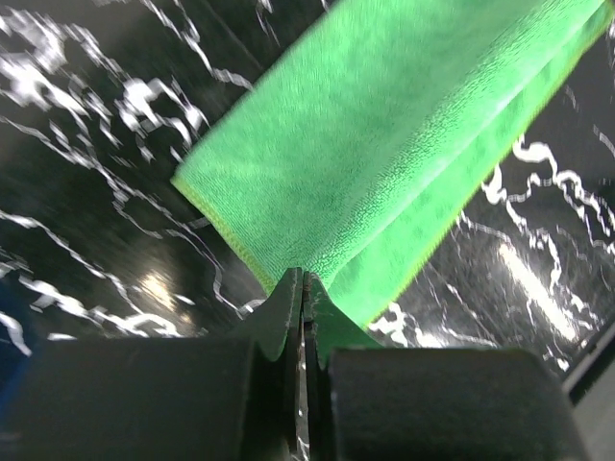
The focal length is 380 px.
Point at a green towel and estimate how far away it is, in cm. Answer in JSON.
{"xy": [279, 172], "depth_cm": 20.1}
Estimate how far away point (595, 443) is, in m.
0.352
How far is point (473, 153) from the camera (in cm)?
26.3
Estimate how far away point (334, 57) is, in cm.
22.0
